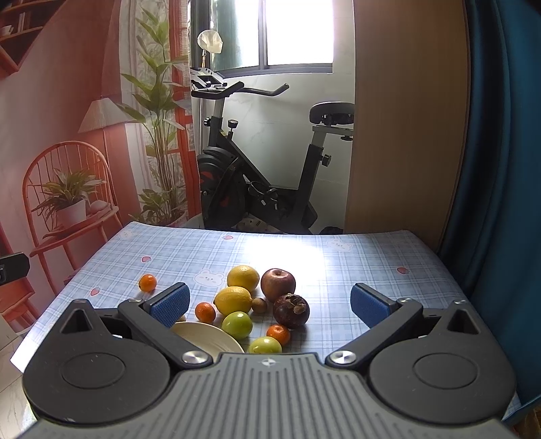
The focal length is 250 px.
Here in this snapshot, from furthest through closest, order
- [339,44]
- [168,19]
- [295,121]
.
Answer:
[295,121] > [339,44] > [168,19]

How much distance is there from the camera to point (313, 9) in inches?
43.74

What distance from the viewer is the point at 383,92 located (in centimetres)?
54.1

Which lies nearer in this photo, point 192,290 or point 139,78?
point 192,290

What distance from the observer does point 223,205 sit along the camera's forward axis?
1.450 m

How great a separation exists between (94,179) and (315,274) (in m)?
0.906

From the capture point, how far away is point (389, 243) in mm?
603

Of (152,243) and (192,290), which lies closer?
(192,290)

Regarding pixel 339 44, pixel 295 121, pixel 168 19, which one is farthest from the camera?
pixel 295 121

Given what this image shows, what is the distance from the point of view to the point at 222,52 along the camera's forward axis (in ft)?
4.991

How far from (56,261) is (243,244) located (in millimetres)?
804

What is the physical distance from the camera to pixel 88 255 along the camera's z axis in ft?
2.902

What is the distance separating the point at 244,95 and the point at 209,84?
318 mm

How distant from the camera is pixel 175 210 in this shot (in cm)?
125.8

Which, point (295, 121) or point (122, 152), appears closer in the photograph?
point (122, 152)

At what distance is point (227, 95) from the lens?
93.2 cm

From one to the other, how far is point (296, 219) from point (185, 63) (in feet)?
3.187

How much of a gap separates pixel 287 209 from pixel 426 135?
79.8cm

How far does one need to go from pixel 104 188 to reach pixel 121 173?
103mm

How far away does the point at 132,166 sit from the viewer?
99.4 centimetres

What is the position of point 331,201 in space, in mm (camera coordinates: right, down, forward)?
(381, -125, 1405)

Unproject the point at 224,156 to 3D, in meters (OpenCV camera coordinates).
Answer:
(-0.213, -0.357, 1.301)

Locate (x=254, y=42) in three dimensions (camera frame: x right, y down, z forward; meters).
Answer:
(-0.073, -1.218, 1.385)
